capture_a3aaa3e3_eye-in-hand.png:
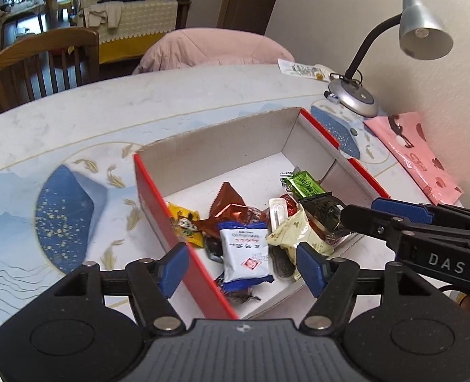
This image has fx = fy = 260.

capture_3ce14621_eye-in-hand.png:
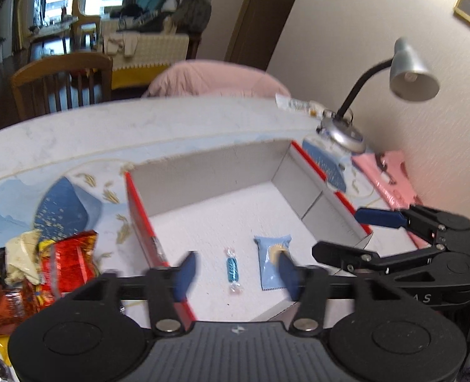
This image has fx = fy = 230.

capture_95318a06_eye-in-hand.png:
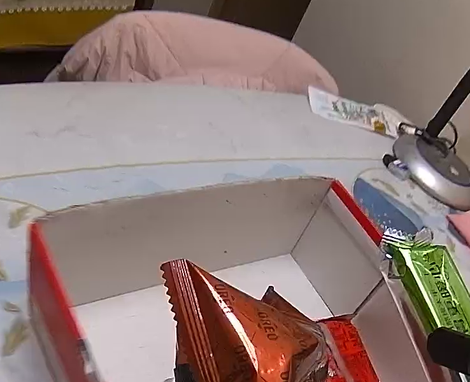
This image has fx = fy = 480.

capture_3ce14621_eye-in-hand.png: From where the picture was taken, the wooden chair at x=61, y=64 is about 0.615 meters away.
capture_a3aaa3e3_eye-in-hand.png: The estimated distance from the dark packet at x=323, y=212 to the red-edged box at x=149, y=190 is 0.206 meters.
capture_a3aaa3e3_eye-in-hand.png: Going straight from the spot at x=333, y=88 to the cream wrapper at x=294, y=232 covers 0.583 meters.
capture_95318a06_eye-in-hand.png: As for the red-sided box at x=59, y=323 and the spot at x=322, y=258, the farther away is the spot at x=322, y=258.
